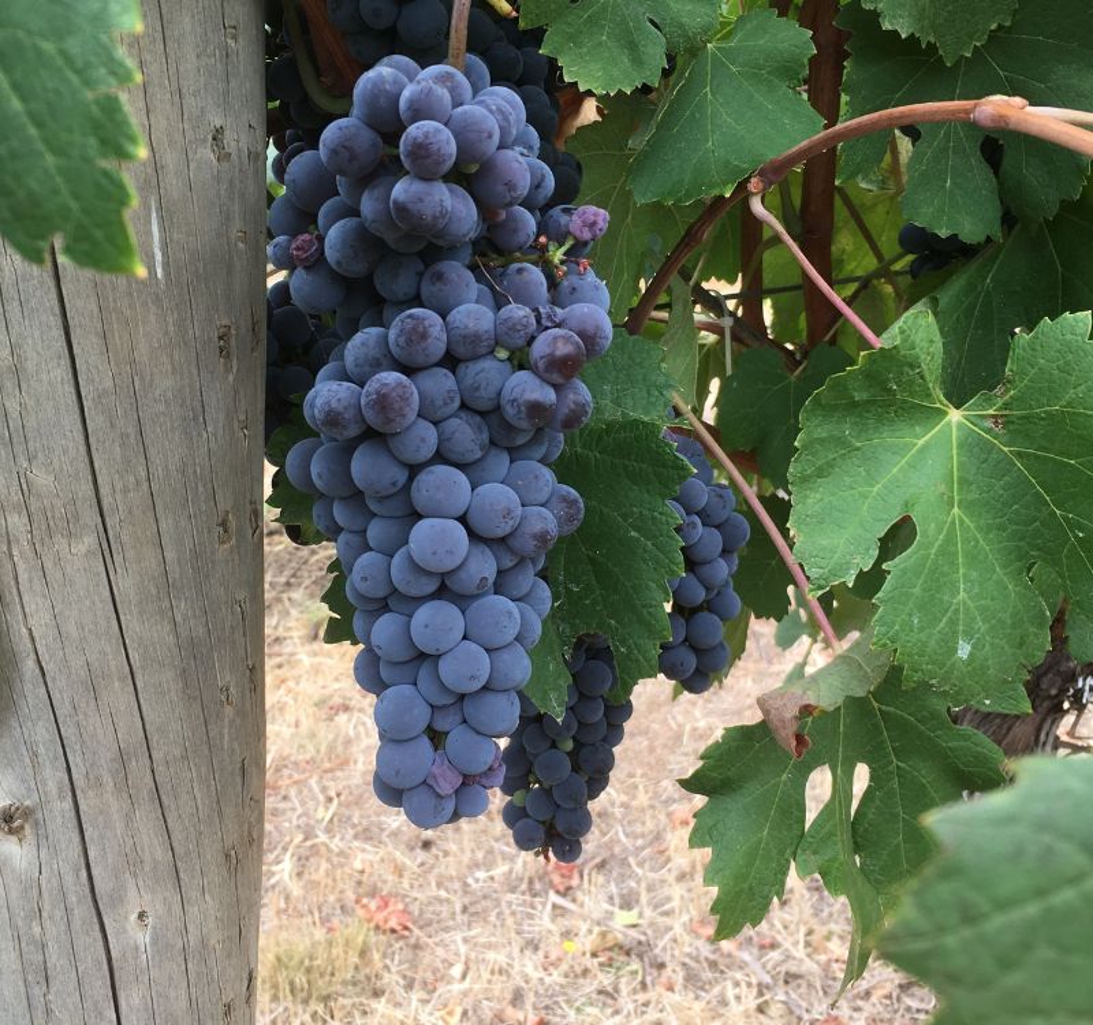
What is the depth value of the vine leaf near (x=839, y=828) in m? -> That's 0.508 m.
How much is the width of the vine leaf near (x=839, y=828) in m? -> Just about 0.098 m.
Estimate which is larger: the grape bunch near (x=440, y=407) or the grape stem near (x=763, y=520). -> The grape bunch, I'd say.
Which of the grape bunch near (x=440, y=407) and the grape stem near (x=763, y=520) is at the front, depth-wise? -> The grape bunch is nearer the lens.
